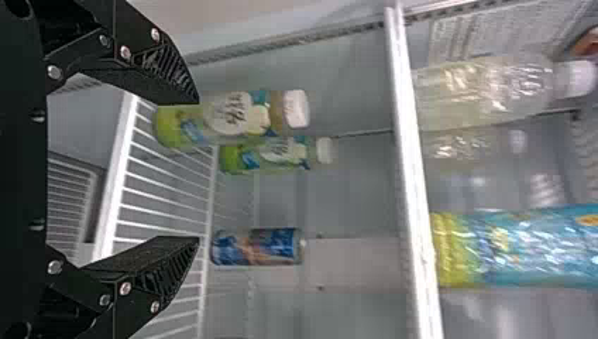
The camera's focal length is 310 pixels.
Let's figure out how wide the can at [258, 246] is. It measures about 4.8 cm.
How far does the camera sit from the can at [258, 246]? 41.9 cm.
